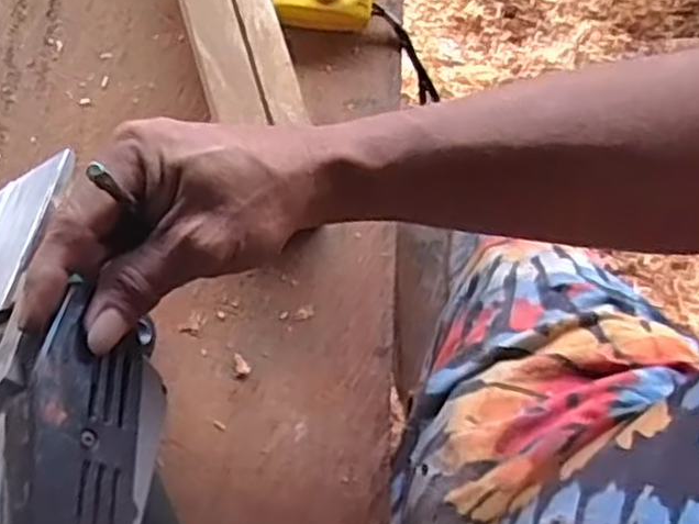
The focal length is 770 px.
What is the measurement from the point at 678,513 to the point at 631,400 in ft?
0.523

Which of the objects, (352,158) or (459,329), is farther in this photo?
(459,329)

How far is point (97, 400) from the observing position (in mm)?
310

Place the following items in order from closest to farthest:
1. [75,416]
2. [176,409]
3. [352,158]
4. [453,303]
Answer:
[75,416] < [352,158] < [176,409] < [453,303]

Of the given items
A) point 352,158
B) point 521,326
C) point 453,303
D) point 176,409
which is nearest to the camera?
point 352,158

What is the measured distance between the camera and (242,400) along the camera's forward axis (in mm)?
472

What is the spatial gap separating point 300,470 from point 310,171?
20.3 centimetres

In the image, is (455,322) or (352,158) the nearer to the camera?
(352,158)

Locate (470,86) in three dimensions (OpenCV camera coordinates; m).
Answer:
(0.218, -0.324, 1.438)

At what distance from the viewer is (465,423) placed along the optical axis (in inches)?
20.09

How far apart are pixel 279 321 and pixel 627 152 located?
0.225 m

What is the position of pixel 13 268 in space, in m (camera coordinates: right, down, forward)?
(-0.158, 0.003, 0.348)

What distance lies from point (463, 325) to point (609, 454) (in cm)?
22.4

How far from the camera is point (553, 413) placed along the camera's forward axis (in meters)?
0.492

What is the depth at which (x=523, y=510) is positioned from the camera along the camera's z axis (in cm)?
38.4

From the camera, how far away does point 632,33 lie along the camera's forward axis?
4.716 feet

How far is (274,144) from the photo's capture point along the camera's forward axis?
34.2cm

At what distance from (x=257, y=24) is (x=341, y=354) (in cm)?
21.7

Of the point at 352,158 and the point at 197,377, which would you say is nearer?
the point at 352,158

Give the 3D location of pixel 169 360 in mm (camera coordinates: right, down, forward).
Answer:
(-111, 61, 472)

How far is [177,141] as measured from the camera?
32.5cm

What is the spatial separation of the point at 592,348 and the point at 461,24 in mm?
1076

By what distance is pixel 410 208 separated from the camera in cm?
37.2
